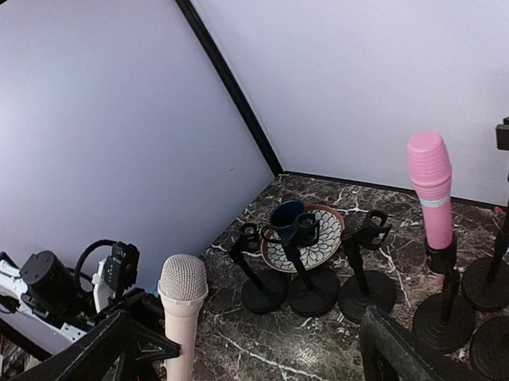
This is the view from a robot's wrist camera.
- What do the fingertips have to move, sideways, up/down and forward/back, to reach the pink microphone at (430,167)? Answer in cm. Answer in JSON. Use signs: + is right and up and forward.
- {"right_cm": 16.3, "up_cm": 1.8, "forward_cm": 13.3}
